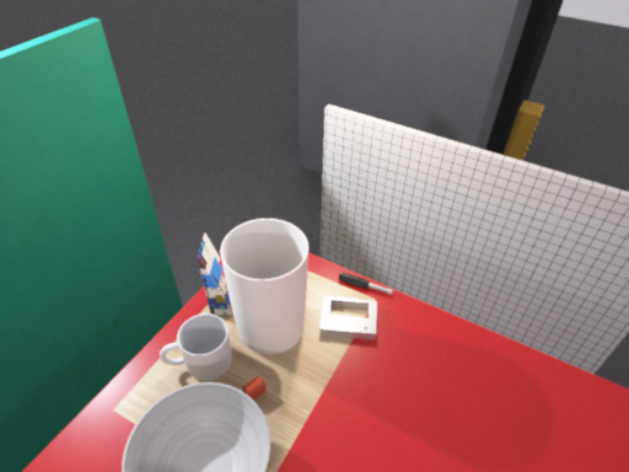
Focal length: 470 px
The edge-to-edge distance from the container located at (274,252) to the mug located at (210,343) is 0.8 inches.
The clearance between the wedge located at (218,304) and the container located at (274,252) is 0.5 inches.
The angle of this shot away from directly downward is 46 deg.
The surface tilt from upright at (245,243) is 1 deg.
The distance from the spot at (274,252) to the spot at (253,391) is 9.0 inches.
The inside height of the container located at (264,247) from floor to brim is 7.8 inches.
